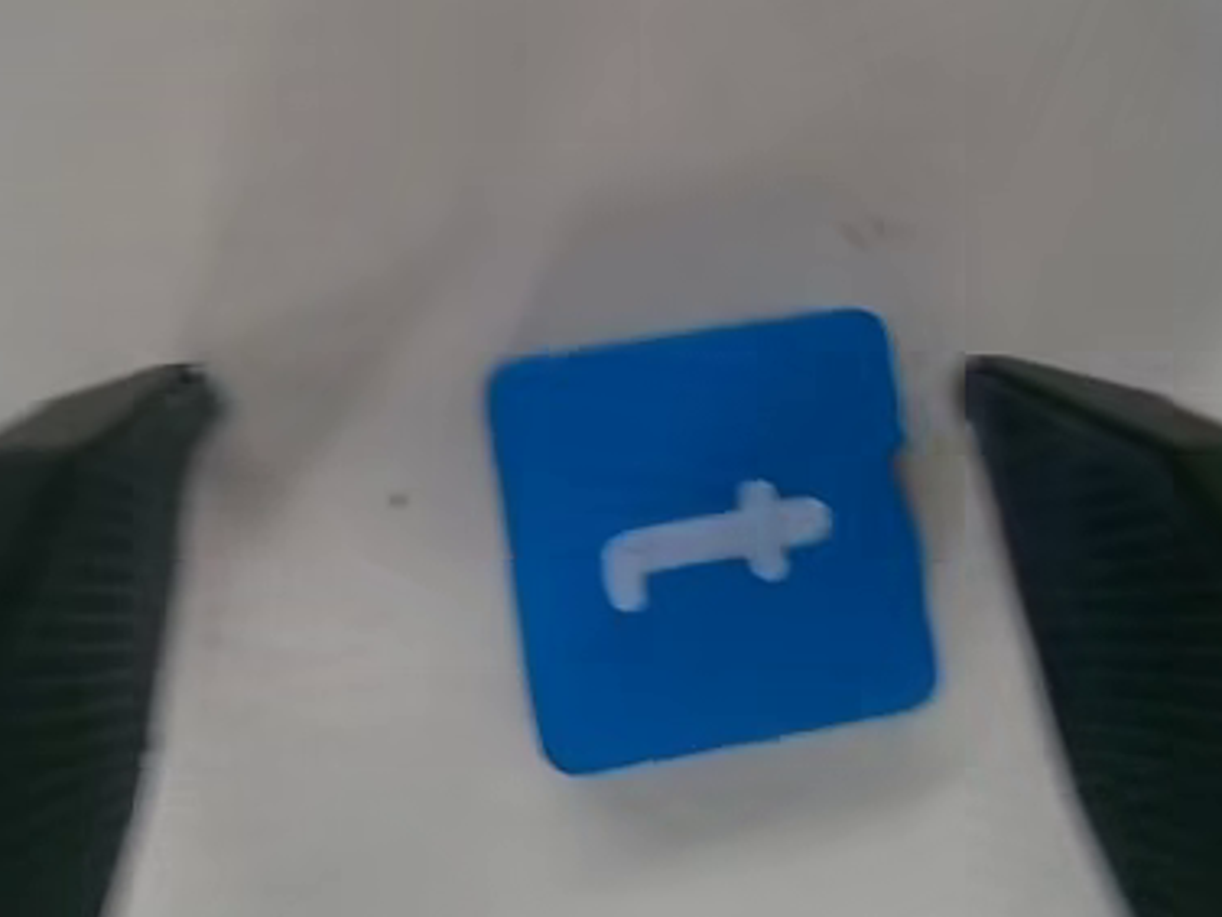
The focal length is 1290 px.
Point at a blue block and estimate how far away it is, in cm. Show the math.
Location: (719, 567)
Edge pixels: (683, 337), (744, 742)
Apparent size = sqrt((744 - 683)^2 + (742 - 337)^2) = 410 px
Actual size: about 3.0 cm
Depth = focal length * actual size / apparent size = 1290 * 3.0 / 410 = 9.4 cm
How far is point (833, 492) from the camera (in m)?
0.095
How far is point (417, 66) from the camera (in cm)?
10.2
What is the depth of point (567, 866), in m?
0.097
